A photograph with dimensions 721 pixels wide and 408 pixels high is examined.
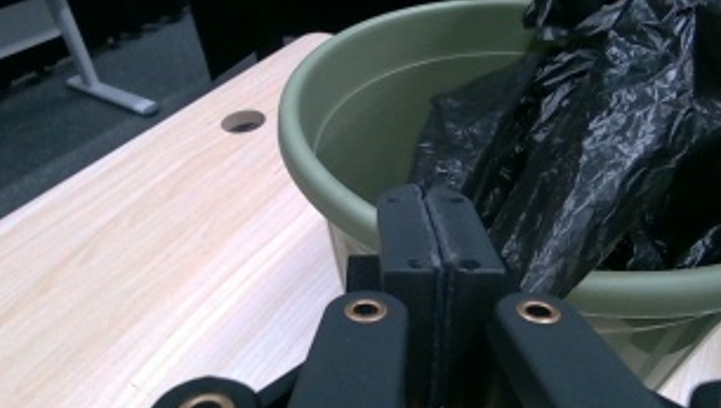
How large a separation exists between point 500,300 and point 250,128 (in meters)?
0.523

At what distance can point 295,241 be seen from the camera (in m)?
0.431

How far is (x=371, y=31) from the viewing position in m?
0.269

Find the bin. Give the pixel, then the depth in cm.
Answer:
(347, 62), 26.2 cm

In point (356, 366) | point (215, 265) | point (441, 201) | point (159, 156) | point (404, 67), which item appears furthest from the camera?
point (159, 156)

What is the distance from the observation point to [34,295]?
400 mm

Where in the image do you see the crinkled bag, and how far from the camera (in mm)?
[675, 112], 126 mm

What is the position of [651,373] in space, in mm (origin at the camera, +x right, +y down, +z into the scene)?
(106, 61, 183)

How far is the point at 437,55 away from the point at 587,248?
8.21 inches

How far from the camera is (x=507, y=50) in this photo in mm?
299

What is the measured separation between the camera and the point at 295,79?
0.226 meters

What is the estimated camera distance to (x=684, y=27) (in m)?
0.138

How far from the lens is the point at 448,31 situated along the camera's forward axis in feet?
0.960

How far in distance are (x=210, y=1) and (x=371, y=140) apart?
151.8 cm

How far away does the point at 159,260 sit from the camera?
1.383 feet

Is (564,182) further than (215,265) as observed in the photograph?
No

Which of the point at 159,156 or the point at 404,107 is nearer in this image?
the point at 404,107

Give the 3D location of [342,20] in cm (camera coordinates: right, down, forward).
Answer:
(-5.2, -55.5, 153.1)

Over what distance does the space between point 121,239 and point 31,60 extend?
2.269 metres
